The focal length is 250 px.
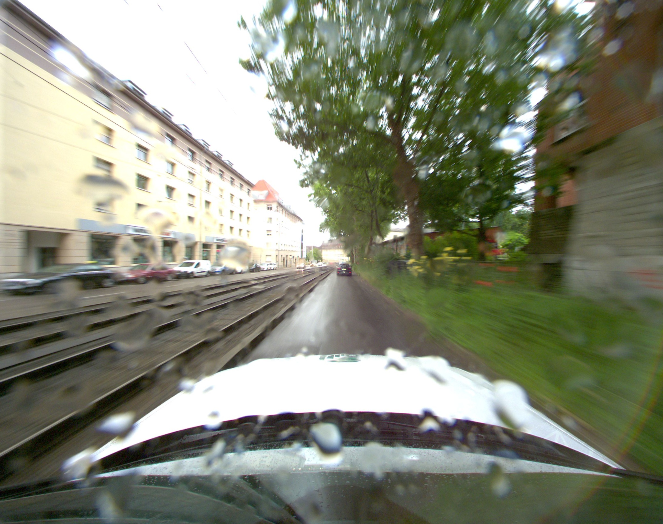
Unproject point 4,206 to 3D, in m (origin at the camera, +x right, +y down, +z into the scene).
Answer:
(-18.91, -3.04, 14.15)

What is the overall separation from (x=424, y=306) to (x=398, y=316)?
51.1 inches

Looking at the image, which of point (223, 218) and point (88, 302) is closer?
point (88, 302)

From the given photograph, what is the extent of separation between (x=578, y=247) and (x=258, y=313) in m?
10.5

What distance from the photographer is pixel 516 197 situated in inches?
615

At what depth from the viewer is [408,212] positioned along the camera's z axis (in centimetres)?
1099

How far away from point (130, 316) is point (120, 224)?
18.6m

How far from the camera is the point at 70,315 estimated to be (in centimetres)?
745

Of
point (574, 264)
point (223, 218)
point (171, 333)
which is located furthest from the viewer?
point (223, 218)

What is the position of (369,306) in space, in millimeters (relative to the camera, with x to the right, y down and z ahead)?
(1322, 1768, 9766)

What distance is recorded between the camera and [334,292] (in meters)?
13.9

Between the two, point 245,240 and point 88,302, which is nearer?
point 88,302

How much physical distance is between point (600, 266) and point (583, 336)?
558 centimetres

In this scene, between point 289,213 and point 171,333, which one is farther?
point 289,213

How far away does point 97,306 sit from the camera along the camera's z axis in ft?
31.8

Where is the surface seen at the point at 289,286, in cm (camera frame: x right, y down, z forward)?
(-327, 182, 1741)

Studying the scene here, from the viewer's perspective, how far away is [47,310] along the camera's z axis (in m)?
8.75

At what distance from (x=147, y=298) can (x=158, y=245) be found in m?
18.9

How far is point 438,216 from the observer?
19791 millimetres

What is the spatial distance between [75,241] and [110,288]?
620cm

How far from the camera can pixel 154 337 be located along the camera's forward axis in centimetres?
547

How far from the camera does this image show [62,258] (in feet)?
71.7

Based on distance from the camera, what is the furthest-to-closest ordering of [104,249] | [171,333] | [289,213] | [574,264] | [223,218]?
[289,213], [104,249], [223,218], [574,264], [171,333]
